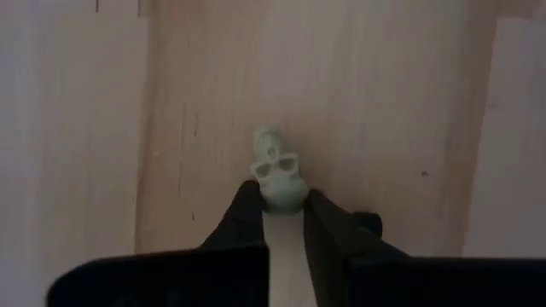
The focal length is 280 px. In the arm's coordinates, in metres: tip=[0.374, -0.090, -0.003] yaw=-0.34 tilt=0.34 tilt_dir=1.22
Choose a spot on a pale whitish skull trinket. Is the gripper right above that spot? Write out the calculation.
Pale whitish skull trinket: at (275, 166)
Where the gripper would land: (300, 203)
Offset right in the image ≈ -0.010 m
Offset up in the image ≈ 0.016 m
Image right, in the arm's axes = (cos(yaw), sin(yaw)) = (cos(-0.34), sin(-0.34)) = (0.943, -0.333)
Image up, in the arm's axes = (-sin(yaw), cos(yaw)) = (0.333, 0.943)
Move = offset right × image right + offset up × image up = -0.010 × (0.943, -0.333) + 0.016 × (0.333, 0.943) = (-0.004, 0.018) m
New position = tip + move = (0.374, -0.090) + (-0.004, 0.018) = (0.370, -0.072) m
Distance to move = √((-0.004)² + 0.018²) = 0.018 m
Lined up (within 0.02 m)? 0.018 < 0.02, so yes
